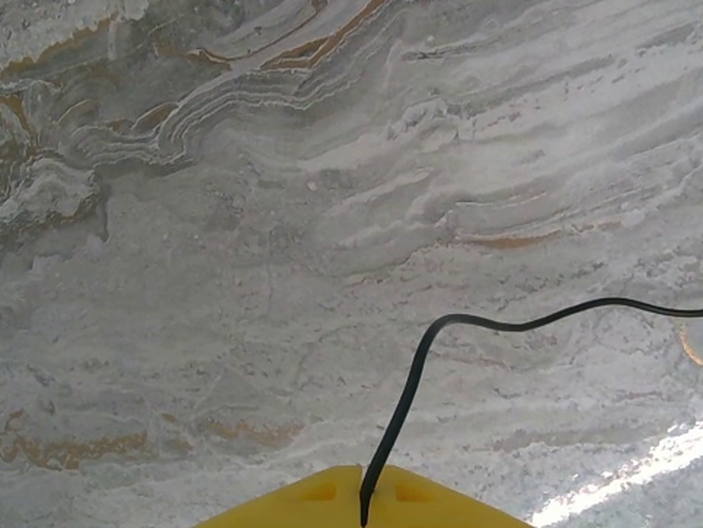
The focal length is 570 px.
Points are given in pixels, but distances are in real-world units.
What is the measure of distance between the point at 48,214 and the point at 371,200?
0.364 ft

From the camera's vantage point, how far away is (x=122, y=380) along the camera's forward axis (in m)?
0.188

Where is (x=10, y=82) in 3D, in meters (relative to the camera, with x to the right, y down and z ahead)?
(-0.115, -0.062, 0.194)

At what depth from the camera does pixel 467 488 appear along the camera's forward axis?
0.534 feet

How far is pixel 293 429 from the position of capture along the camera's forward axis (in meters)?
0.175

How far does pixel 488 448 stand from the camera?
0.528 ft

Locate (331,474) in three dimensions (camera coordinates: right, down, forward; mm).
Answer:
(-3, 32, 84)

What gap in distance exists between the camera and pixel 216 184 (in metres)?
0.178

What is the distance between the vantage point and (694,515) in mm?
149

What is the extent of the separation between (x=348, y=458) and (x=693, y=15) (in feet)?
0.503

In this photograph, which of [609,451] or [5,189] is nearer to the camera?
[609,451]

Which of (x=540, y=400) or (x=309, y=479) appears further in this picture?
(x=540, y=400)

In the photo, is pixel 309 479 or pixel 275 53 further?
pixel 275 53

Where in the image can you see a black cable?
(533,325)

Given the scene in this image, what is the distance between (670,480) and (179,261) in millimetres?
156

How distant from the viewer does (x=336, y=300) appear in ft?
0.559

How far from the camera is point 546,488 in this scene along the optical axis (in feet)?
0.517

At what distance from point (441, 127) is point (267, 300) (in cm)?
7.3
